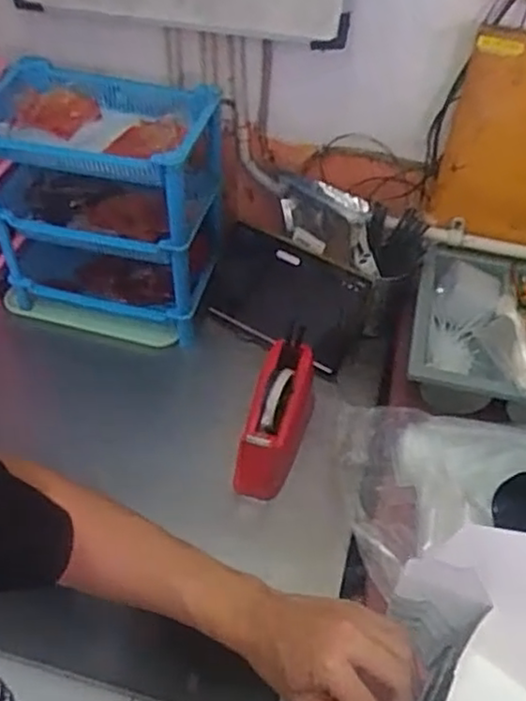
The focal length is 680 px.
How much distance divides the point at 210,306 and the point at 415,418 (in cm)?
41.2

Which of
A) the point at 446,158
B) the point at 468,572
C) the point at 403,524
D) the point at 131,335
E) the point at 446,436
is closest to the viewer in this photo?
the point at 468,572

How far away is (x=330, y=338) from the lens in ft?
3.669

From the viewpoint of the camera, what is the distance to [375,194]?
3.559 feet

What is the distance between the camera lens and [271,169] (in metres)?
1.111

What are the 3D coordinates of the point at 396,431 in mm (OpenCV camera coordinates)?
(179, 109, 923)

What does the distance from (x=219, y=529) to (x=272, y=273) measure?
0.407 m

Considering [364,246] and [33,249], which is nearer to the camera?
[364,246]

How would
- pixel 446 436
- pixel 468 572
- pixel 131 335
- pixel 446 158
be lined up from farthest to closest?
pixel 131 335 > pixel 446 158 > pixel 446 436 > pixel 468 572

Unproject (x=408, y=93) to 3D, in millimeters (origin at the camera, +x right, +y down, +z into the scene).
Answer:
(219, -389, 1033)

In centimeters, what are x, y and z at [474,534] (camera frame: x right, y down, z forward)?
(14.2, 12.4, 46.1)

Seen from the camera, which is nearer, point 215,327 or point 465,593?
point 465,593

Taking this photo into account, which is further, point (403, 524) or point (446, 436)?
point (446, 436)

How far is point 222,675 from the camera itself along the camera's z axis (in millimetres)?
1274

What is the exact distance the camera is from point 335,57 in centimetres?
97.9

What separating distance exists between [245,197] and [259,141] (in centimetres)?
9.9

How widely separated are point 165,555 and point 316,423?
1.653 feet

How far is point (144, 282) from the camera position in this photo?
116.2 cm

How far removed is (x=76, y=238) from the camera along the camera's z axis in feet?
3.244

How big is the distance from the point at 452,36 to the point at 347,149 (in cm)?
21.8

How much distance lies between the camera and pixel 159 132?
0.978 metres

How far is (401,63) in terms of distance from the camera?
98.6 cm

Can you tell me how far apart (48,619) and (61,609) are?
3.3 cm
